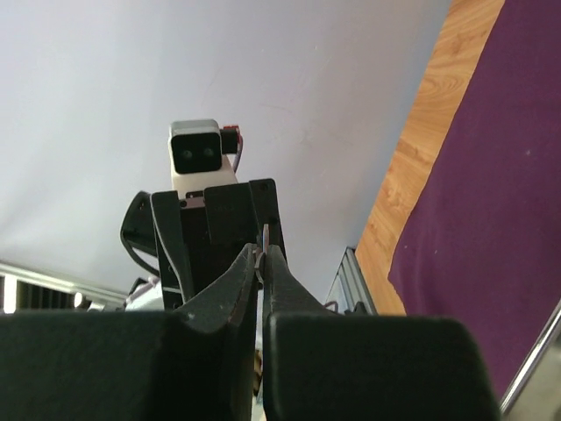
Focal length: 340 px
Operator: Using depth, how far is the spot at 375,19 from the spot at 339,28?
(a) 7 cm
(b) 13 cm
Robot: (a) 7 cm
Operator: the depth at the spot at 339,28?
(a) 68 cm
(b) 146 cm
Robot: (a) 68 cm
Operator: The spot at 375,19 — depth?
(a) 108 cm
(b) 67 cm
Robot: (b) 67 cm
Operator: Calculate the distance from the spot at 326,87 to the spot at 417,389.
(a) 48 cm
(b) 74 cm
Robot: (b) 74 cm
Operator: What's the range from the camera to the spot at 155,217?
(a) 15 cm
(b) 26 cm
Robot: (b) 26 cm
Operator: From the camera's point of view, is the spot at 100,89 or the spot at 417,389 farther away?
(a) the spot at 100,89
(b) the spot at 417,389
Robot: (a) the spot at 100,89
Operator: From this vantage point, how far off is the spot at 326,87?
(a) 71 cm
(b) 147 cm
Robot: (a) 71 cm
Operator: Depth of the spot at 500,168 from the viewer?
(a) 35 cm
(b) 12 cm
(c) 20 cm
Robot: (a) 35 cm
